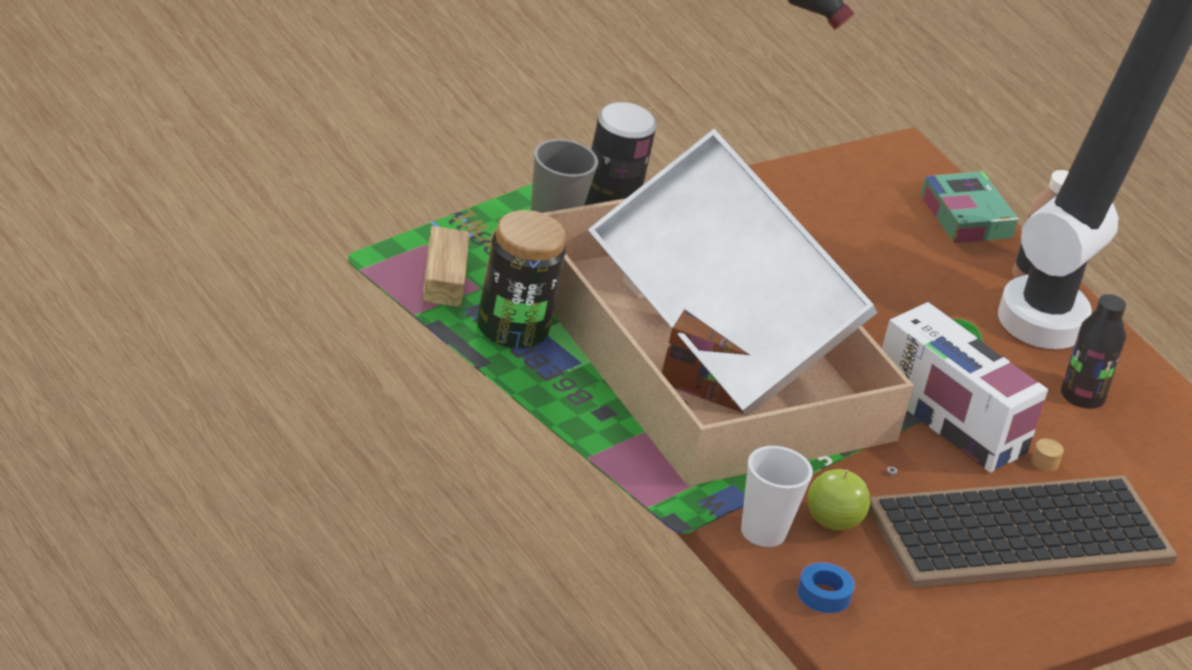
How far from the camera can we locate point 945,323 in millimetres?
3907

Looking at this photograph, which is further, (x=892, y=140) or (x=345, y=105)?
(x=345, y=105)

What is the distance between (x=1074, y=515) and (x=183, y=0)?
7.482 feet

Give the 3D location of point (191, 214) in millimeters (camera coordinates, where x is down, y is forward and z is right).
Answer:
(-172, 5208, -575)

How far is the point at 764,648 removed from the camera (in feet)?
15.333

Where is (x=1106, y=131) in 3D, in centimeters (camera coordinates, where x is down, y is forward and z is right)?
(-21.7, 390.1, 54.4)

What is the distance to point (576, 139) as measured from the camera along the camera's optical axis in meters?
5.532

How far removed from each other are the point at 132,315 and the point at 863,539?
1.569 metres

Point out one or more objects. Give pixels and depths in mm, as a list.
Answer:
- cup (773, 493): 3649 mm
- keyboard (1019, 530): 3769 mm

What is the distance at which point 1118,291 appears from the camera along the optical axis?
5.456 m

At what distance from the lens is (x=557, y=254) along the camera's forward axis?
382.8 cm

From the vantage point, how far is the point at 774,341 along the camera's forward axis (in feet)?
12.521

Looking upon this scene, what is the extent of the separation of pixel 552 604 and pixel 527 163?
0.990 m

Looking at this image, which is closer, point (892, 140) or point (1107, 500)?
point (1107, 500)

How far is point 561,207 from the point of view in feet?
13.126

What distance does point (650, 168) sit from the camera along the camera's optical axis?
5502 millimetres

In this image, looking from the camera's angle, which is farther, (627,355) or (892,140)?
(892,140)

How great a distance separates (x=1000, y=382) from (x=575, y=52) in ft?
6.571
